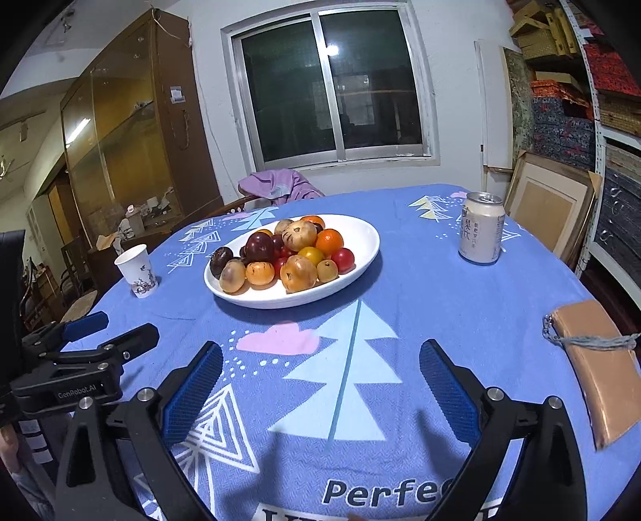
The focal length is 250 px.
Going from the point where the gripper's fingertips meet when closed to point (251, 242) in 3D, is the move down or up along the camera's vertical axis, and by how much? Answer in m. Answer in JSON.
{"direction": "up", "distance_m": 0.079}

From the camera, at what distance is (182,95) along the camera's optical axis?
0.97m

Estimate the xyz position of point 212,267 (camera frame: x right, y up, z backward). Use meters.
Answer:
(-0.158, 0.009, -0.331)

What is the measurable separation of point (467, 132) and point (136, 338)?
1.61 meters

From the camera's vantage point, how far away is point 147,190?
1209 mm

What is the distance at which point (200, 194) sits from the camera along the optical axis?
1.29 m

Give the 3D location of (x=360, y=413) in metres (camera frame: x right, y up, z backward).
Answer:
(0.030, -0.107, -0.166)

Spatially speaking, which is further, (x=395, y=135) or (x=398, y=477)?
(x=395, y=135)

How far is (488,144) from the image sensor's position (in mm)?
1063

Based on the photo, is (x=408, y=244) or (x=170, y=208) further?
(x=170, y=208)

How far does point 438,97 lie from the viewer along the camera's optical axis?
1.01m

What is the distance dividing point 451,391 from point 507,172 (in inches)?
64.50

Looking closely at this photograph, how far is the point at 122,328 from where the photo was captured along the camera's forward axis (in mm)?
299

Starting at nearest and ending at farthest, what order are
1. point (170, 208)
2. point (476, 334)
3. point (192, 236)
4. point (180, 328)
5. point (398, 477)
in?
1. point (398, 477)
2. point (476, 334)
3. point (180, 328)
4. point (192, 236)
5. point (170, 208)

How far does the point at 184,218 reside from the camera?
1.14 metres

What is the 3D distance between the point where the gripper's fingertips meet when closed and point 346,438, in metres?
0.09

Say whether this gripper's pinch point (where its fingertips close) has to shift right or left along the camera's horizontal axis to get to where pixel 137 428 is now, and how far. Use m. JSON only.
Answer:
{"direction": "left", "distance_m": 0.056}

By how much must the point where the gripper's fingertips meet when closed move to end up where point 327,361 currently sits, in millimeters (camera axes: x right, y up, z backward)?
(4, -44, -89)

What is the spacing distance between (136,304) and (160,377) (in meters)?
0.22

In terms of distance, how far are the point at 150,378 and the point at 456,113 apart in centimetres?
163.9

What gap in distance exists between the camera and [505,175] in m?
1.13

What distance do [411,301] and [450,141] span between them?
1347 mm

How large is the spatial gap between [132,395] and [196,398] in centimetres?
21.9

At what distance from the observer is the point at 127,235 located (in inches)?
44.55

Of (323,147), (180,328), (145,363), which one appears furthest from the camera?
(323,147)

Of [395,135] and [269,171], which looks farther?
[395,135]

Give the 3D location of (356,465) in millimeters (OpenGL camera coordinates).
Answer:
(23, -131, -130)
